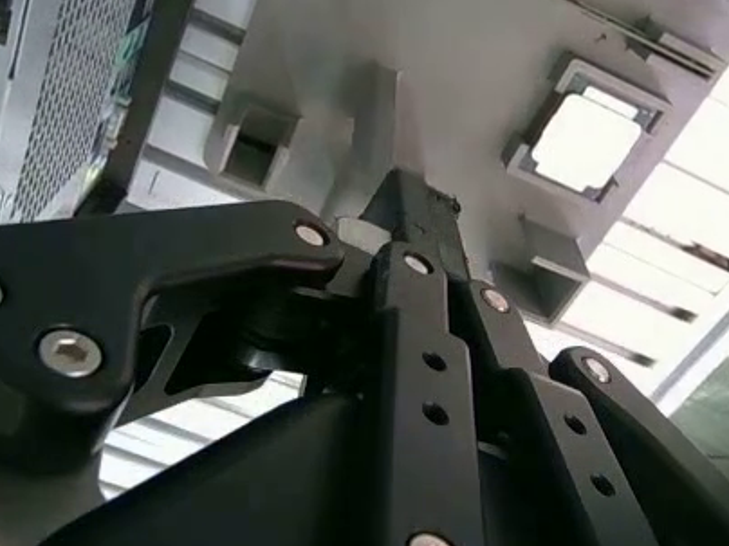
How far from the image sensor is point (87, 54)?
25.1cm

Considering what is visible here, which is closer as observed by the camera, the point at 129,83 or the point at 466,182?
the point at 129,83

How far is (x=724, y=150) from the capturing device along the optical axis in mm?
369

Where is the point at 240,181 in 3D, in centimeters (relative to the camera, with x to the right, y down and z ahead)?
(-5.9, -4.4, 33.9)

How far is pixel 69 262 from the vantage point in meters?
0.09

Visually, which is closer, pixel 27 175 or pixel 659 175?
pixel 27 175

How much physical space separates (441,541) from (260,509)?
0.71 inches

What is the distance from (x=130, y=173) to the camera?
1.210 feet

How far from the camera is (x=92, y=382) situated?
0.237 ft

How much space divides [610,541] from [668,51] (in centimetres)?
28.2

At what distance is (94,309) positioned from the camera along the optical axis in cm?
8.1

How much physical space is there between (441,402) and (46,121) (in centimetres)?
19.8

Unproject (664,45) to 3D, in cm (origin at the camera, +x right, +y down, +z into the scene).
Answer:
(13.2, -10.0, 30.8)

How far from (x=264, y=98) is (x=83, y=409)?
305 millimetres

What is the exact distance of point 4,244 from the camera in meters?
0.08

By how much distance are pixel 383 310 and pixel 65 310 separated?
44 millimetres

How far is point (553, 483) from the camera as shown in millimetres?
87

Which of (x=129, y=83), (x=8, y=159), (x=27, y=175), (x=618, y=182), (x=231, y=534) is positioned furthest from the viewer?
(x=618, y=182)

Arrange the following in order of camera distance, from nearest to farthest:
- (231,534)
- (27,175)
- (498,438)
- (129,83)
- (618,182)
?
1. (231,534)
2. (498,438)
3. (27,175)
4. (129,83)
5. (618,182)

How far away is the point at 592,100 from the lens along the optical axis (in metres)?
0.34

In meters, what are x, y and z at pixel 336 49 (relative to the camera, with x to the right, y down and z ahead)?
(-0.013, -0.108, 0.342)

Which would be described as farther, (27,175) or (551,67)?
(551,67)
